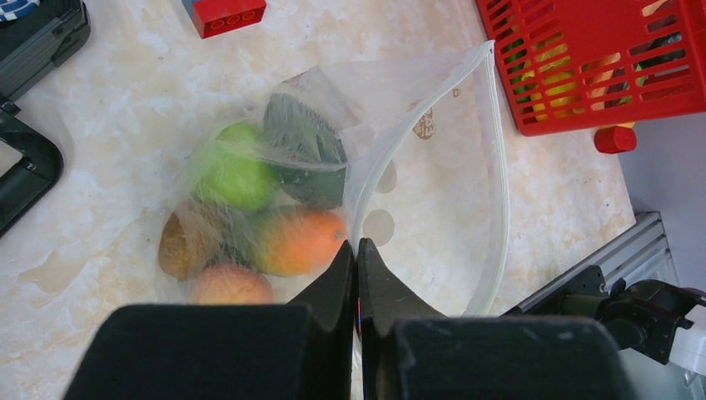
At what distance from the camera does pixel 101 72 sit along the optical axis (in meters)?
0.305

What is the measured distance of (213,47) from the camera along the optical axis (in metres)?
0.346

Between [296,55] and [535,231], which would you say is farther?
[535,231]

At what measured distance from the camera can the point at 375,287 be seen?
0.093 m

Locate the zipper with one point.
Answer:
(499, 167)

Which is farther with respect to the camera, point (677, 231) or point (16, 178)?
point (677, 231)

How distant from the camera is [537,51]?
0.435m

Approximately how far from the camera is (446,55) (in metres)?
0.472

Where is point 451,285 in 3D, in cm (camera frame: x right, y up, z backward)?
(11.6, -10.6, -44.9)

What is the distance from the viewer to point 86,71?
0.985 ft

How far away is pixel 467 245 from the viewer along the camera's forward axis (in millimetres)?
464

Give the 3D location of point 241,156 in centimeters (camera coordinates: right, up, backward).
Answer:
(-9.1, 3.4, -27.8)

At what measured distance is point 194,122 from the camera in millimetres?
334

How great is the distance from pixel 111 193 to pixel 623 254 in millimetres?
732

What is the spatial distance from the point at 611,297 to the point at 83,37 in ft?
2.084

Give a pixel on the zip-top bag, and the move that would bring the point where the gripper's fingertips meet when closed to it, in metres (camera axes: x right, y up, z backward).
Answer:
(434,217), offset (0.093, -0.002, -0.296)

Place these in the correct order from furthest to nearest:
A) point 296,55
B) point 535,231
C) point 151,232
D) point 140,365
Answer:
point 535,231 > point 296,55 > point 151,232 > point 140,365

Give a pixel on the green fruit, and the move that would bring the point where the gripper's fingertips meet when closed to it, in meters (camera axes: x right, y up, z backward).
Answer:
(233, 171), offset (-0.097, 0.041, -0.127)

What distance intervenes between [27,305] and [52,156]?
0.116m

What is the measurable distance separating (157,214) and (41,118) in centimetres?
11.4
